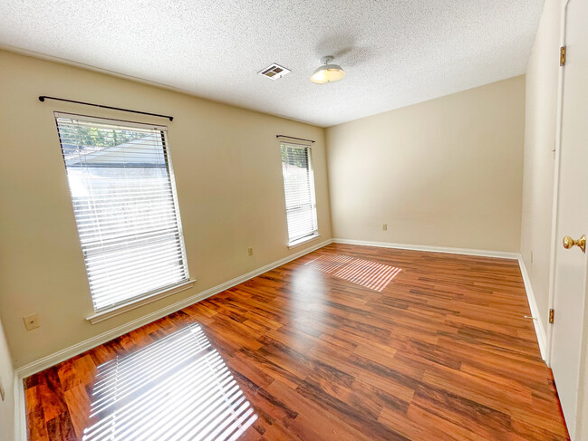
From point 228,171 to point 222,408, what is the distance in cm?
259

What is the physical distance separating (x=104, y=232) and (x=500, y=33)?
3944mm

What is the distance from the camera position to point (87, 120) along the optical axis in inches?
82.4

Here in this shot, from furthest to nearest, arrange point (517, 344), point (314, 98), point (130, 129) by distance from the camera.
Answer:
point (314, 98), point (130, 129), point (517, 344)

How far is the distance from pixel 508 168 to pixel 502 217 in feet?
2.24

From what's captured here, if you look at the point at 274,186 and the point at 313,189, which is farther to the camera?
the point at 313,189

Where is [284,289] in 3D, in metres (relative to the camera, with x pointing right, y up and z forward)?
(-0.12, -0.88, 3.06)

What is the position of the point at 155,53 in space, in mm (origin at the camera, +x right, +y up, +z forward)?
(-1147, 1378, 1962)

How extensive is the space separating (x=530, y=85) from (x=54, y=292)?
500 cm

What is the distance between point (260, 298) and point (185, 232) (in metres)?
1.18

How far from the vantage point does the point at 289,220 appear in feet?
14.0

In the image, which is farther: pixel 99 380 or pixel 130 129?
pixel 130 129

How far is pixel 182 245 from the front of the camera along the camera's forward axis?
276cm

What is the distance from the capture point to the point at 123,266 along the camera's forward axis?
2.32 metres

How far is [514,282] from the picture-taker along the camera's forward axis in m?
2.66

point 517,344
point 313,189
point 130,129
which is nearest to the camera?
point 517,344

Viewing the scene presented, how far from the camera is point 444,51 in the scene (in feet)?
7.49

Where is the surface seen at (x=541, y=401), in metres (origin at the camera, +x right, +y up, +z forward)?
(1.32, -0.97, 1.28)

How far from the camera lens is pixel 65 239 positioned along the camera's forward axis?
199 cm

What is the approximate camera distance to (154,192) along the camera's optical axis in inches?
100

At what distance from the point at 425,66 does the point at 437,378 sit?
9.58 ft

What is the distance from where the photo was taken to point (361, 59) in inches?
91.0

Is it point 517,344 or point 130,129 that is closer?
point 517,344
